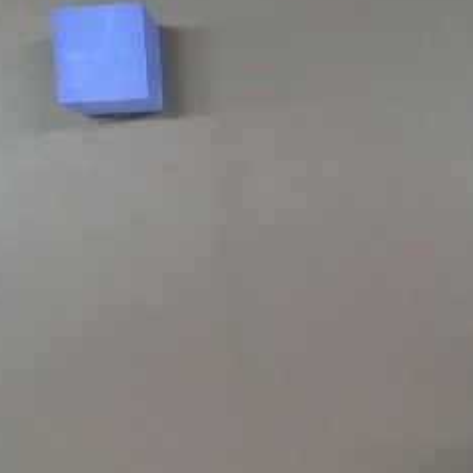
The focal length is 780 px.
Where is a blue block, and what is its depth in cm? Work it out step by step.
Location: (107, 45)
Opposite edges: (103, 4), (111, 112)
Span in pixels = √((111 − 103)² + (112 − 4)²) = 108 px
Actual span ≈ 6.7 cm
Depth = focal length × actual span ÷ span in pixels = 780 × 6.7 ÷ 108 = 48.4 cm
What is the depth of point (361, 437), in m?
0.583
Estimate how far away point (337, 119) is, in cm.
55.0
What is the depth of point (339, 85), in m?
0.546
